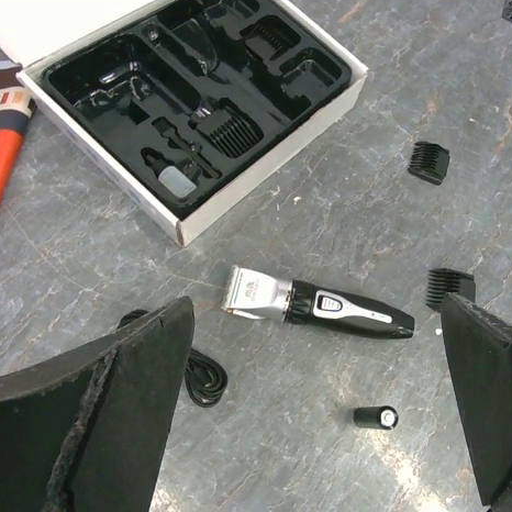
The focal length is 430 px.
Against the comb attachment, in depth from the camera, the small cylinder is closer.
Horizontal move in the image needed to bring the comb attachment to the clipper: left.
Since the box near (259, 164) won't move, the comb attachment must go to the left in the image to meet it.
If the robot picked up the box near (259, 164), it would carry it to the small cylinder by moving it to the right in the frame.
In image terms, the vertical direction the small cylinder must move to reach the box near (259, 164) is up.
In this shot, the vertical image direction of the clipper with respect to the box near (259, 164) is down.
In image terms, the vertical direction the clipper must move to reach the comb attachment is up.
